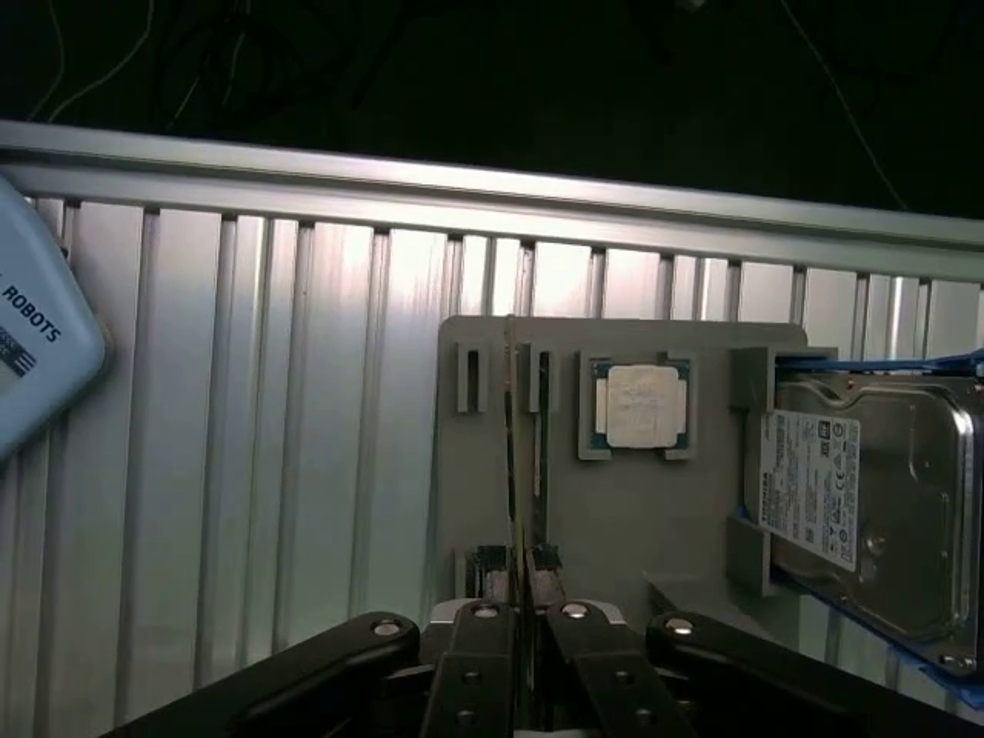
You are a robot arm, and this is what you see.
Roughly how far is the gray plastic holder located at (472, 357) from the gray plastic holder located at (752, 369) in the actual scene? 5.7in
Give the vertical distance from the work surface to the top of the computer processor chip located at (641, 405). 0.9in
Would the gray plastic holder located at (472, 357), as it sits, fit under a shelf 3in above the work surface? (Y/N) Y
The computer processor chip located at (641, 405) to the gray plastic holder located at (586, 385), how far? 1.2in
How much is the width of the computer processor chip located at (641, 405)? 1.9in
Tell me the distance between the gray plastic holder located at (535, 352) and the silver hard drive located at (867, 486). 6.0in
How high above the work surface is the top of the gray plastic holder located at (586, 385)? 0.9in
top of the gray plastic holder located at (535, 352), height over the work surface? 1.3in
